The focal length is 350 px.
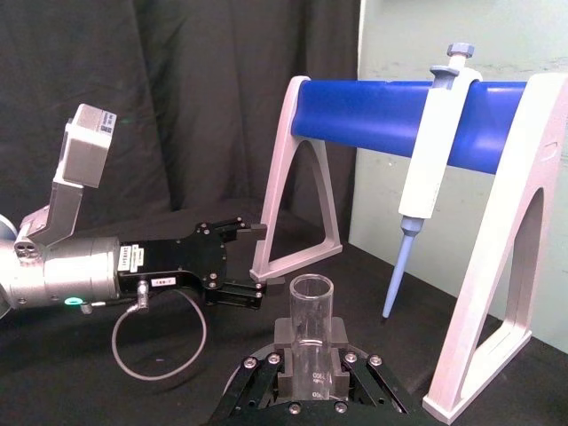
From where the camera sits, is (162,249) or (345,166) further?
(345,166)

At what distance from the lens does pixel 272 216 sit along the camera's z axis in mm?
482

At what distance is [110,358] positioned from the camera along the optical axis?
373 mm

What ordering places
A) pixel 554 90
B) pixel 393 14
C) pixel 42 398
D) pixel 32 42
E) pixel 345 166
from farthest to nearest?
pixel 345 166 > pixel 393 14 > pixel 32 42 > pixel 42 398 > pixel 554 90

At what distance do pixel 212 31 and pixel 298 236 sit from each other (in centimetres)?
43.5

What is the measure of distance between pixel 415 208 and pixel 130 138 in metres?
0.57

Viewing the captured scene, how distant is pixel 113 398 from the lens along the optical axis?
32.6cm

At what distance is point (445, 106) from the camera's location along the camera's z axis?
10.43 inches

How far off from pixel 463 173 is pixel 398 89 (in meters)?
0.46

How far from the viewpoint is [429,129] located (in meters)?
0.27

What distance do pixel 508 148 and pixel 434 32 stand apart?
0.55 metres

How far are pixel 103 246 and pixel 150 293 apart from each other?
60 millimetres

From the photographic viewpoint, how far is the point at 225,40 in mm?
697

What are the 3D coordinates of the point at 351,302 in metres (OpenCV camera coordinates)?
(0.090, 0.118, 0.464)

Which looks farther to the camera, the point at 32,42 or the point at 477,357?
the point at 32,42

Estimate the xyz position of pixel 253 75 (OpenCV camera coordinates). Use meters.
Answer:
(-0.064, -0.295, 0.747)

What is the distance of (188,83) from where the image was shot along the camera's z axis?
69.9 centimetres

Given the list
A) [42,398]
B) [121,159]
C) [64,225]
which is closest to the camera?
[64,225]

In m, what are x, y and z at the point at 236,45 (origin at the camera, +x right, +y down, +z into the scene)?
(-0.095, -0.343, 0.710)

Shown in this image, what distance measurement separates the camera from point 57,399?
1.076 ft

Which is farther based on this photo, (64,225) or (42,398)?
(42,398)

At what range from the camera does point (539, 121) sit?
235mm

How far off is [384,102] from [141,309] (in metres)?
0.30
